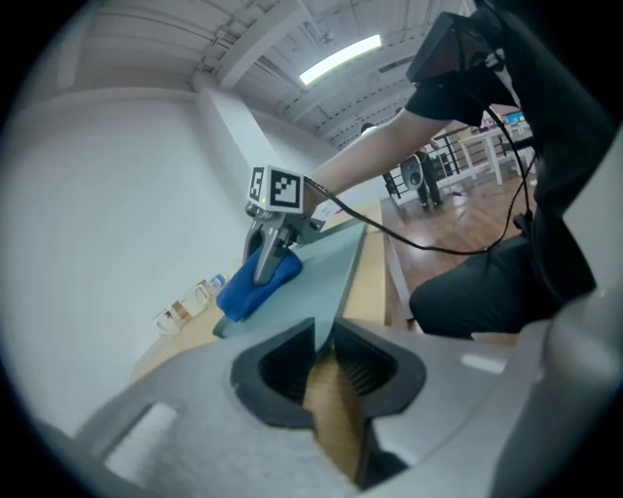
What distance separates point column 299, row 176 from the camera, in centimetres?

Roughly 21.6 cm

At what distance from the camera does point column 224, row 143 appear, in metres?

Roughly 1.035 m

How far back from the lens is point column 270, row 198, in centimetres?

Roughly 19.1 cm

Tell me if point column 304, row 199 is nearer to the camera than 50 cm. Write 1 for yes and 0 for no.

1

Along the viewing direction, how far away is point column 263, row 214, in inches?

Roughly 8.8 in

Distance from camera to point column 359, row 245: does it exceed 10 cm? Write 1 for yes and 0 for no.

1

